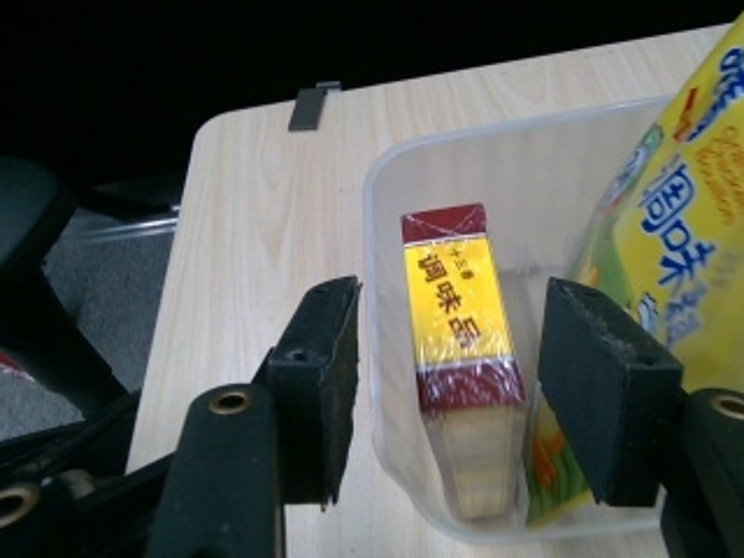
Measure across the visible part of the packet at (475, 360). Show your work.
True size ≈ 2.2 cm
Opposite edges: (417, 373), (513, 353)
Apparent size = √((513 − 417)² + (373 − 353)²) = 98 px
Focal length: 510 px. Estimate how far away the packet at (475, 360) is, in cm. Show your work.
Depth = focal length × true size ÷ apparent size = 510 × 2.2 ÷ 98 = 11.4 cm
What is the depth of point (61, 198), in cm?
29.3
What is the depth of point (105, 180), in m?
1.057
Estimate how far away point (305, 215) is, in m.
0.317
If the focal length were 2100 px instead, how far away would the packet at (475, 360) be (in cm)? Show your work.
Depth = focal length × true size ÷ apparent size = 2100 × 2.2 ÷ 98 = 47.1 cm
